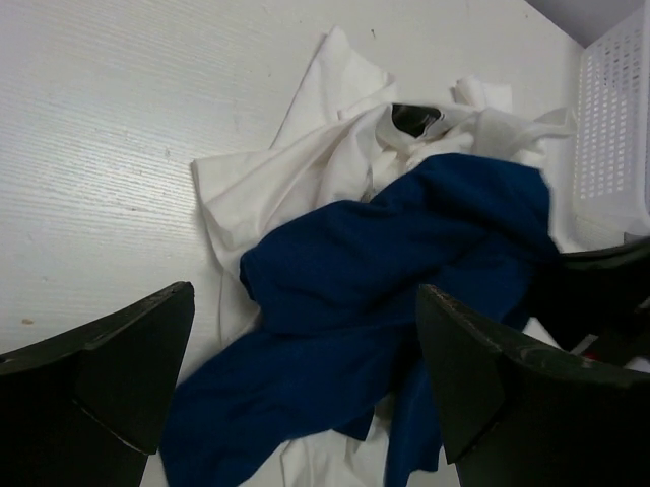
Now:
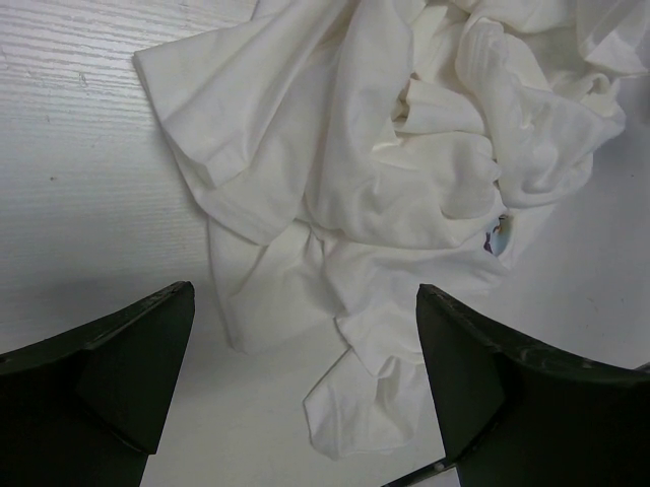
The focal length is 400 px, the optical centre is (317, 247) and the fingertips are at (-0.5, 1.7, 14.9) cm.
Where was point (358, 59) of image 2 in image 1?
[335, 174]
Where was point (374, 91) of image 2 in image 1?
[343, 194]
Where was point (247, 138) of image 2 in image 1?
[259, 220]
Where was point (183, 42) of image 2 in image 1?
[224, 157]
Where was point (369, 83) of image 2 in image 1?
[340, 189]
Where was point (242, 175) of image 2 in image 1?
[252, 241]
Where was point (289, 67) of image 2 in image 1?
[292, 177]
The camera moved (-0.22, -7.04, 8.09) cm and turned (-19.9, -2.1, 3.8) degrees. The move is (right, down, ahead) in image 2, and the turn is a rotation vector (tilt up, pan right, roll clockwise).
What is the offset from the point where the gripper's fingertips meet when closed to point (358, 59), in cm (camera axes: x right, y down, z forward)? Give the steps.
Match in image 1: (335, 174)
Lens distortion: small
Corrected for the turn = (335, 174) rotated by (19.9, 2.1, -3.8) degrees = (343, 12)
Disparity in y = 12 − 59 = -47 px
Pixels from centre = 12 − 247 = -235 px
Depth = (focal length × move down − pixels from centre × move ahead) ÷ disparity = (400 × (-7.04) − (-235) × 8.09) ÷ (-47) = (-2816 − (-1901.15)) ÷ (-47) = -914.85 ÷ (-47) = 19.5 cm
Right of the camera = (x − centre x) × depth ÷ focal length = (358 − 317) × 19.5 ÷ 400 = 2.0 cm
Down from the camera = (y − centre y) × depth ÷ focal length = (59 − 247) × 19.5 ÷ 400 = -9.2 cm
From the fingertips = (right, down, depth) − fingertips = (2.0, -9.2, 19.5) − (-0.5, 1.7, 14.9) = (2.5, -10.9, 4.6) cm
Would the fingertips close on that exact spot? no
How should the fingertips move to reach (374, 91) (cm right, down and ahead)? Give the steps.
Match in image 1: (343, 194)
Lens distortion: small
Corrected for the turn = (343, 194) rotated by (19.9, 2.1, -3.8) degrees = (353, 36)
Disparity in y = 36 − 91 = -55 px
Pixels from centre = 36 − 247 = -211 px
Depth = (focal length × move down − pixels from centre × move ahead) ÷ disparity = (400 × (-7.04) − (-211) × 8.09) ÷ (-55) = (-2816 − (-1706.99)) ÷ (-55) = -1109.01 ÷ (-55) = 20.2 cm
Right of the camera = (x − centre x) × depth ÷ focal length = (374 − 317) × 20.2 ÷ 400 = 2.9 cm
Down from the camera = (y − centre y) × depth ÷ focal length = (91 − 247) × 20.2 ÷ 400 = -7.9 cm
From the fingertips = (right, down, depth) − fingertips = (2.9, -7.9, 20.2) − (-0.5, 1.7, 14.9) = (3.4, -9.6, 5.3) cm
Would the fingertips close on that exact spot? no
